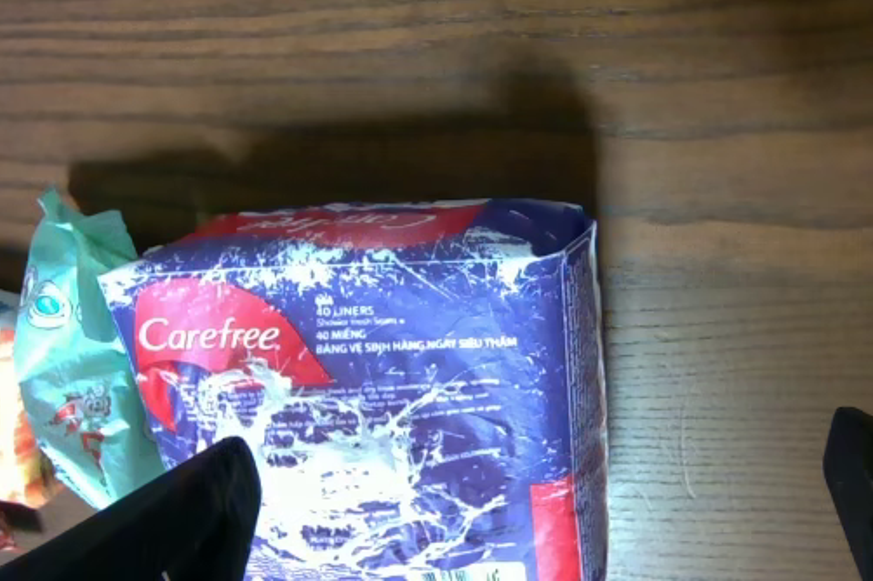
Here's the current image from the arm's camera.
The camera sees the purple crinkly plastic pack at a depth of 0.13 m.
For the fingers to line up with the purple crinkly plastic pack, the hand should shift 0.04 m left.
